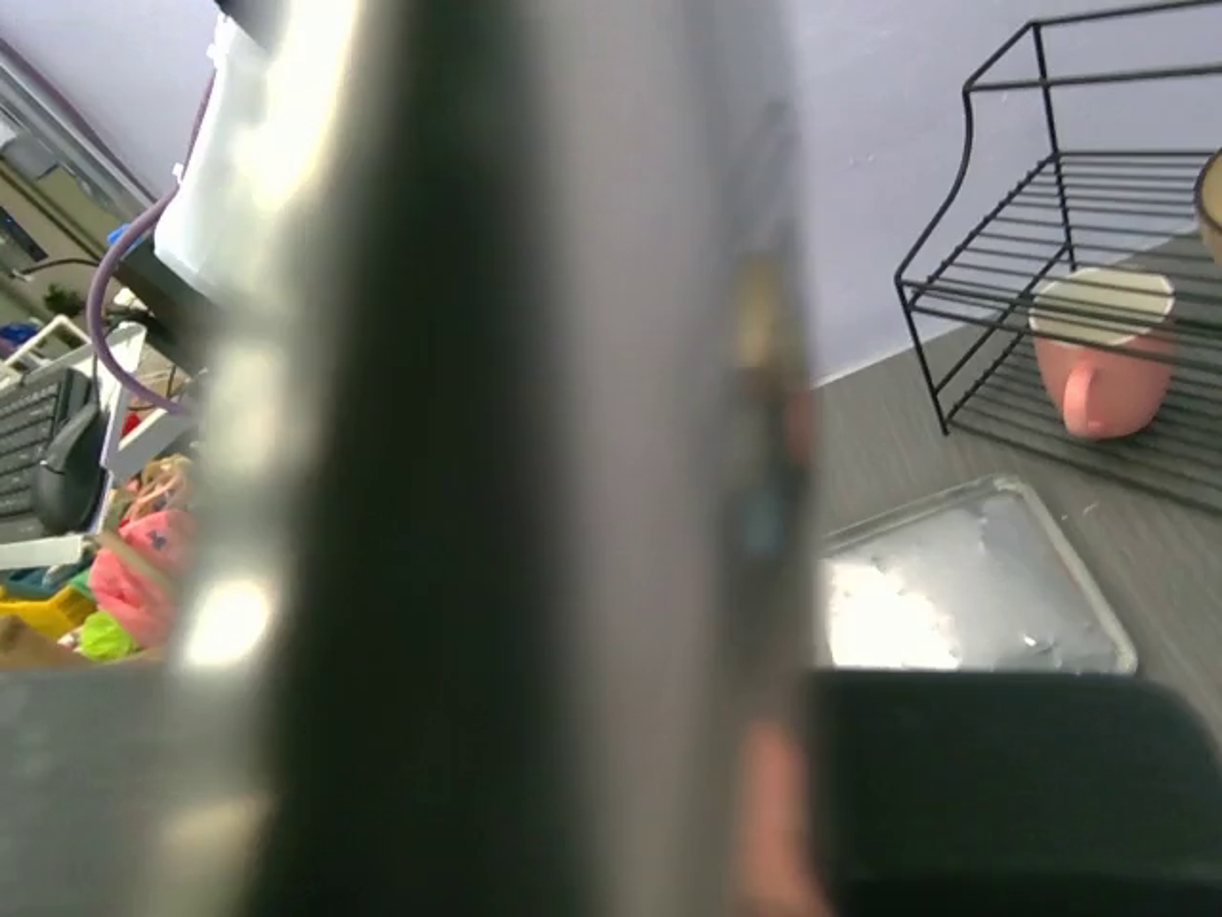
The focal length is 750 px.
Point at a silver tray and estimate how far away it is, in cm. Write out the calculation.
Location: (965, 577)
Edge pixels: (821, 570), (1088, 575)
Span in pixels = √((1088 − 821)² + (575 − 570)²) = 267 px
Real span ≈ 18.5 cm
Depth = focal length × real span / span in pixels = 750 × 18.5 / 267 = 52.0 cm
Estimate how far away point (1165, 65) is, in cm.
61.9
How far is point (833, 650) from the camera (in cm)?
55.7
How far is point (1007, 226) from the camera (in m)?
0.72
